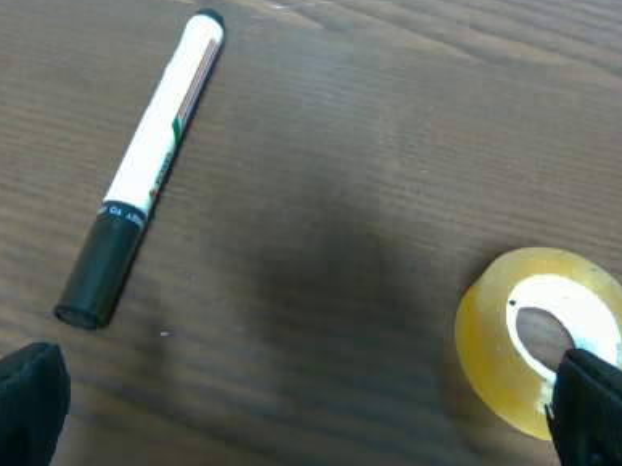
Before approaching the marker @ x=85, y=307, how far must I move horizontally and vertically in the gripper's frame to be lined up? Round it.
left: 6 cm, down: 3 cm
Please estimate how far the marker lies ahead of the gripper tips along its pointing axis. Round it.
about 5 cm
